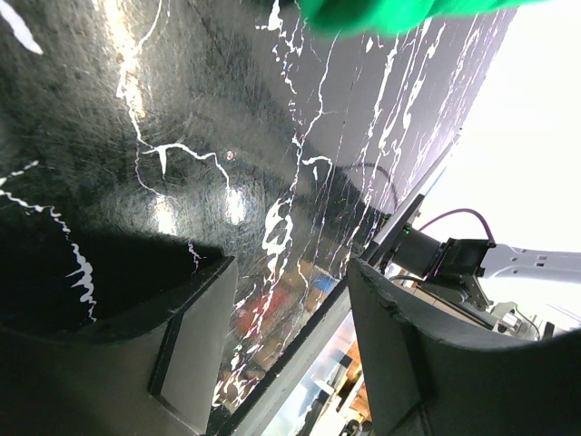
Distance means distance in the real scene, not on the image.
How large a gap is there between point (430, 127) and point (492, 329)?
35.94 inches

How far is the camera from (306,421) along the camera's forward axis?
87.1 cm

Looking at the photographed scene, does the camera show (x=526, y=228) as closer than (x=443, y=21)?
No

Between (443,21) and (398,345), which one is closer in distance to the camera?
(398,345)

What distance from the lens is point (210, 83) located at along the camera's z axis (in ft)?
0.31

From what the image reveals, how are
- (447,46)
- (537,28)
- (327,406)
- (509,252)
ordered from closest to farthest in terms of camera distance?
(447,46) < (509,252) < (537,28) < (327,406)

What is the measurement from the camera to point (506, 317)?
1.04 metres

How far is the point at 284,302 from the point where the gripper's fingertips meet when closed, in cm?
10.8

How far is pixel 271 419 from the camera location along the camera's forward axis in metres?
0.42

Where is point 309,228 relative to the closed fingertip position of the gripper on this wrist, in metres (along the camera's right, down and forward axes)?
(0.012, -0.015, 0.068)

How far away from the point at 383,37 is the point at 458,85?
0.960 feet

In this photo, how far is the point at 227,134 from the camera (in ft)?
0.36

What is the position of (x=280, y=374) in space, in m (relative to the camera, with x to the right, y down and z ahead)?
(-0.012, 0.152, 0.351)

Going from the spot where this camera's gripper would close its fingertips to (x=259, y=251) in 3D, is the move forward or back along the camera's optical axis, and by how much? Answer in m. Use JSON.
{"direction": "forward", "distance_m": 0.023}

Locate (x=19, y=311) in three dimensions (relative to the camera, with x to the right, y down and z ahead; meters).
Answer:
(-0.062, 0.020, 0.080)

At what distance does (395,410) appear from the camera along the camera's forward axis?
0.09 m

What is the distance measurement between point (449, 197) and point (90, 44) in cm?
83.8

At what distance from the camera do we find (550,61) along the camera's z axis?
0.55 metres

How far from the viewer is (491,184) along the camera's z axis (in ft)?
2.38

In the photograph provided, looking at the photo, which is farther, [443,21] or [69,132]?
[443,21]

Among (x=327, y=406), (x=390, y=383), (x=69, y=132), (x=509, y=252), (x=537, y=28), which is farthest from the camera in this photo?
(x=327, y=406)

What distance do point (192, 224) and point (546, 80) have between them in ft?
2.20

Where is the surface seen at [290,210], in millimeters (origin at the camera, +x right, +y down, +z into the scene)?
(-1, -6, 181)

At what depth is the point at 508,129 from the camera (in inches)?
25.20

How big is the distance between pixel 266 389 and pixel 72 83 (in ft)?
1.07

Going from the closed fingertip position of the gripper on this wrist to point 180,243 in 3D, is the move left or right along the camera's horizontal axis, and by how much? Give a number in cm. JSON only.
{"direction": "left", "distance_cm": 3.5}

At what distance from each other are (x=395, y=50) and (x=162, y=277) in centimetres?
16.8
